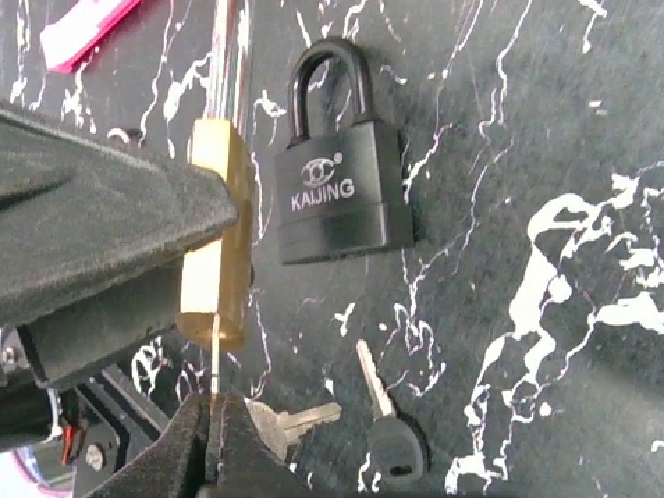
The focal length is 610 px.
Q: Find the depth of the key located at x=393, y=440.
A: Maybe 25.9cm.
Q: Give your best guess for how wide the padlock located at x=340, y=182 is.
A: That'd be about 5.1cm.
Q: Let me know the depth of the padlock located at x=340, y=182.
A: Roughly 23.1cm from the viewpoint.
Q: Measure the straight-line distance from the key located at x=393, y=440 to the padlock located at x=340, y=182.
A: About 11.0cm apart.
